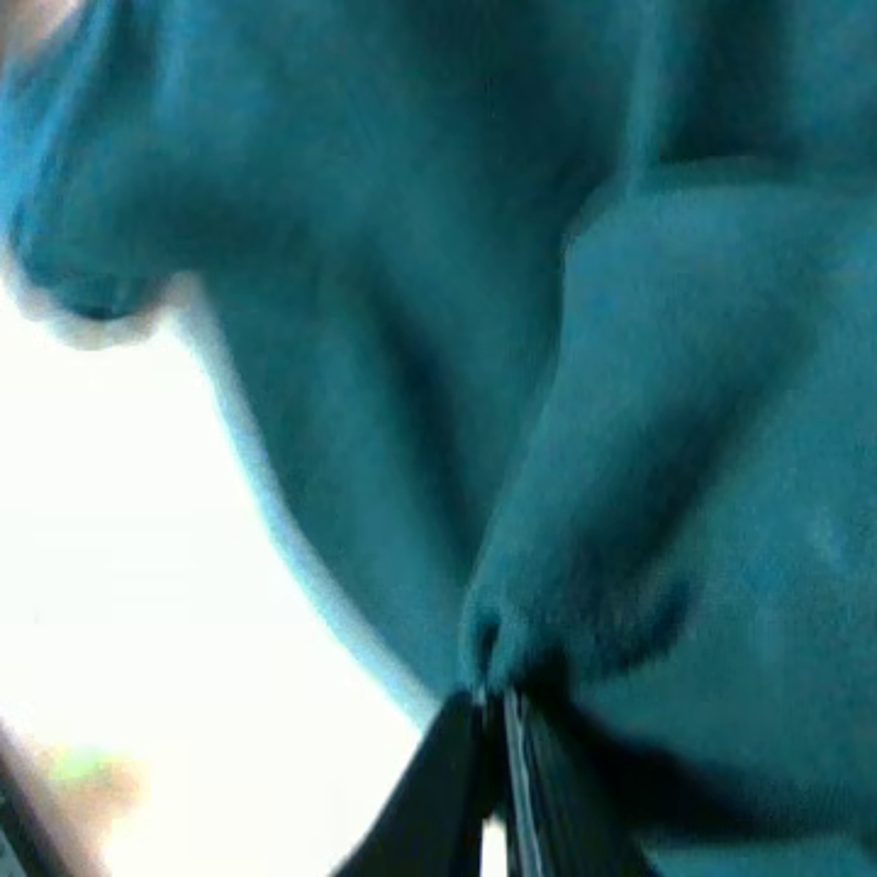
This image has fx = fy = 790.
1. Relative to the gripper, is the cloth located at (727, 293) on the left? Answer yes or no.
No.
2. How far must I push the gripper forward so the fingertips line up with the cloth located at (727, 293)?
About 5.5 centimetres along the axis.
